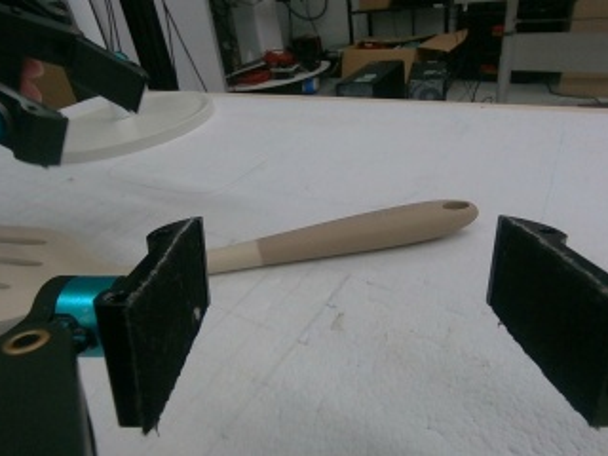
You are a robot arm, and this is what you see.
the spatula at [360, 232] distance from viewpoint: 21.2 centimeters.
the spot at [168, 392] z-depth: 8.0 centimeters.
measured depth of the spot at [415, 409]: 14.2 centimeters.
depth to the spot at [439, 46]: 239.8 centimeters.
